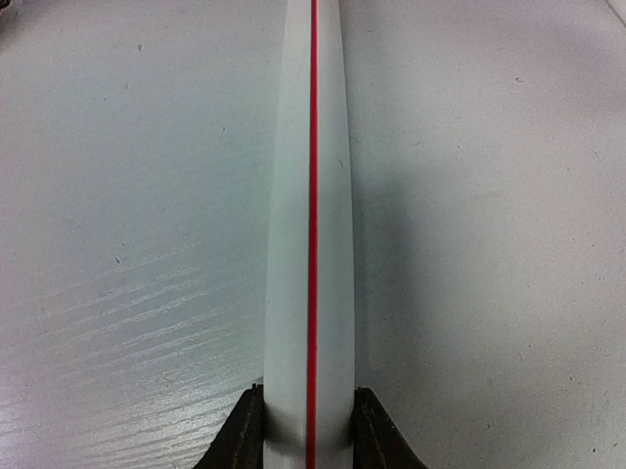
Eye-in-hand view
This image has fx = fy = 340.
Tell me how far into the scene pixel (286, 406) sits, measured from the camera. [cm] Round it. about 9 centimetres
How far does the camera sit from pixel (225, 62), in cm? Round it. about 13 centimetres
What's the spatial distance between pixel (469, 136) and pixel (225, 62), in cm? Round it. about 11 centimetres
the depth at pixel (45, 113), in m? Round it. about 0.12 metres
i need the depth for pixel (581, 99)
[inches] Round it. about 6 inches
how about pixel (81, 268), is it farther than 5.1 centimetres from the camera yep
